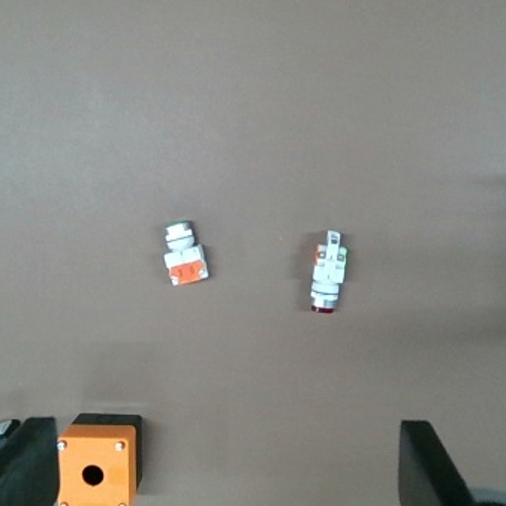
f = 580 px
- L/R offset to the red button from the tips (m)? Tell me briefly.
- Probably 0.07 metres right.
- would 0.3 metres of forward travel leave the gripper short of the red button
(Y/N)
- Y
